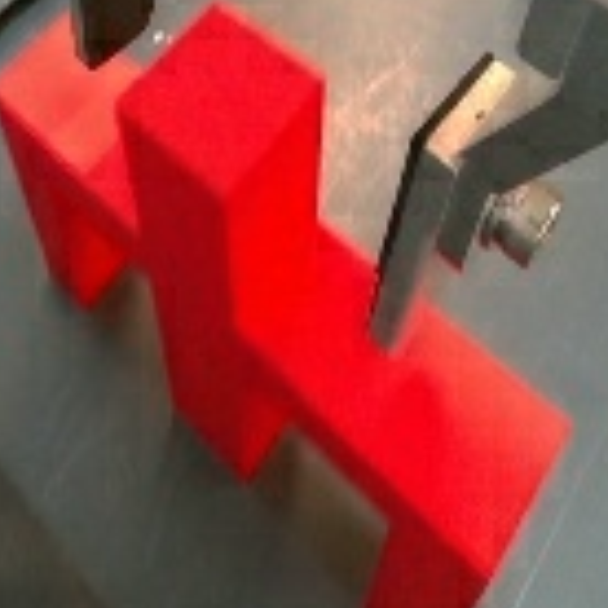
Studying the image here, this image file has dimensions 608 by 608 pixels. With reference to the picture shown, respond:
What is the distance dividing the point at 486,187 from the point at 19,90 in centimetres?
13.3

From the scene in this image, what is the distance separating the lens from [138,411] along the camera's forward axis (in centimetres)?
21.6

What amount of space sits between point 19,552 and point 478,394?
0.395 ft

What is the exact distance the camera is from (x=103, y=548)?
0.197 metres

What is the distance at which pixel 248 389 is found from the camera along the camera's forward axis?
171 millimetres

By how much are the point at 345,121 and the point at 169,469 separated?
0.125m

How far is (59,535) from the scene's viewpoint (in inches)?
7.79

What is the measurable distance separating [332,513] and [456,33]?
6.53 inches

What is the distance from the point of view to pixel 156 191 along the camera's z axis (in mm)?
142

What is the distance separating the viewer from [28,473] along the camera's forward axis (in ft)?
0.673

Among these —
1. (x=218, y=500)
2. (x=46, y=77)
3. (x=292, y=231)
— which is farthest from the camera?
(x=218, y=500)

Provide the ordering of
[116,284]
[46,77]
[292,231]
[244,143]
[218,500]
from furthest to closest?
1. [116,284]
2. [218,500]
3. [46,77]
4. [292,231]
5. [244,143]

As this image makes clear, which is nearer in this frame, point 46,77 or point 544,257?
point 46,77

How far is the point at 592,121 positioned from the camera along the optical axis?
91 millimetres

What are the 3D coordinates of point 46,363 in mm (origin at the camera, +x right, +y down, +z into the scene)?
(-86, 15, 221)

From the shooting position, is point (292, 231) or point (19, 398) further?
point (19, 398)

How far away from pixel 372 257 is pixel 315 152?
0.099 meters

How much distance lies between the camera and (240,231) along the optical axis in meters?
0.135

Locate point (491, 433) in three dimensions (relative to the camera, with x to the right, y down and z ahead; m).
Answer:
(0.036, 0.019, 0.144)

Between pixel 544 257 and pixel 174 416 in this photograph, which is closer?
pixel 174 416

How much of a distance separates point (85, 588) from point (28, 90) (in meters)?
0.104

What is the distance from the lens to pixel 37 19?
0.959 ft

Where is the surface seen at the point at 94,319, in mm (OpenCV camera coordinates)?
(-72, 4, 229)
